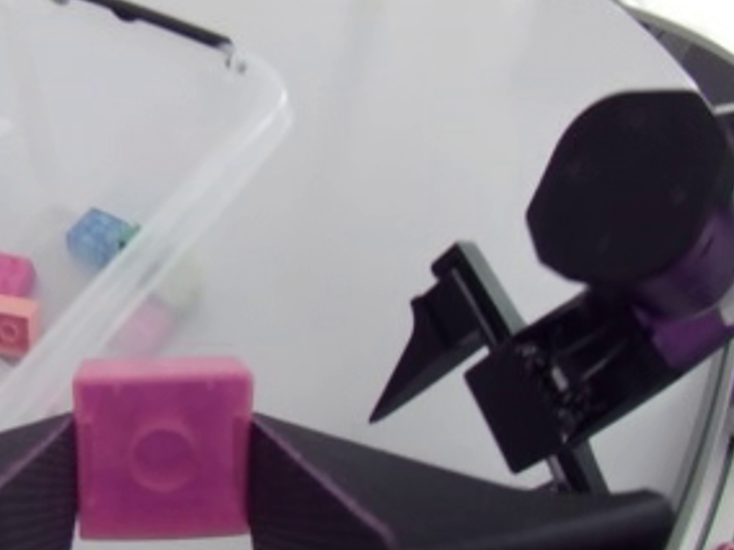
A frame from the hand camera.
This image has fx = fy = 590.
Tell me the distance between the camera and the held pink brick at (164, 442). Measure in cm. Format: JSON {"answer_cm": 9.9}
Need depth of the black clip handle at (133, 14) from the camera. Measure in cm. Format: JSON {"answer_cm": 24.7}
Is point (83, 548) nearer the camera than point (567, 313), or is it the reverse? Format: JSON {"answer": "point (567, 313)"}
